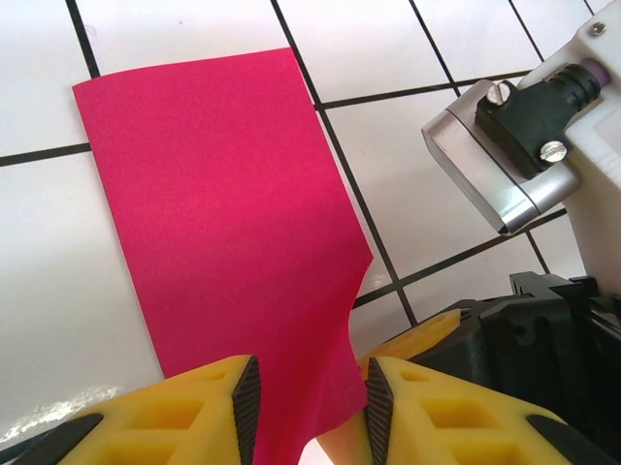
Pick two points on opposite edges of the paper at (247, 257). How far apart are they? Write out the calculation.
Real size ≈ 17.1 cm
Endpoints: (185, 63), (307, 440)
Apparent size = sqrt((307 - 185)^2 + (440 - 63)^2) = 396 px
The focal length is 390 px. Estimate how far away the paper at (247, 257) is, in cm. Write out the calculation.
Distance = focal length * real size / apparent size = 390 * 17.1 / 396 = 16.8 cm
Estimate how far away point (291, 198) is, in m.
0.180
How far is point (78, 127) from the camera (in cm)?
15.6
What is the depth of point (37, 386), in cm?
12.8
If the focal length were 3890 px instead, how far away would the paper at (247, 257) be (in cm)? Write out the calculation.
Distance = focal length * real size / apparent size = 3890 * 17.1 / 396 = 168.0 cm
